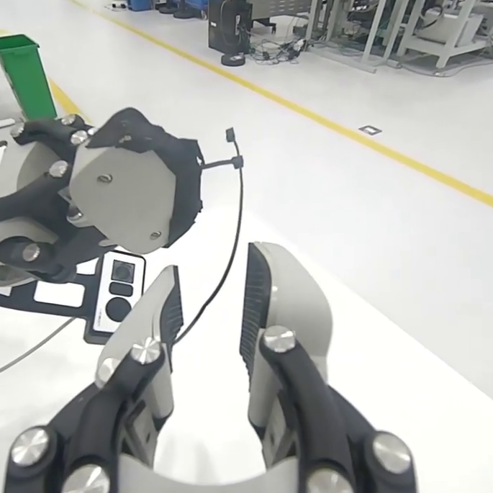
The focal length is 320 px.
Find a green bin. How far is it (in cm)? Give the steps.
Pixel: (18, 54)
Endpoints: (9, 83), (42, 67)
Span in pixels = √((42 - 9)² + (83 - 67)²) = 37 px
Physical span ≈ 24.3 cm
Depth = focal length × physical span / span in pixels = 320 × 24.3 / 37 = 210.2 cm
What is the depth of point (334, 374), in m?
0.39
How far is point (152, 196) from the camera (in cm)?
13.4
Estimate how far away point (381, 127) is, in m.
2.31
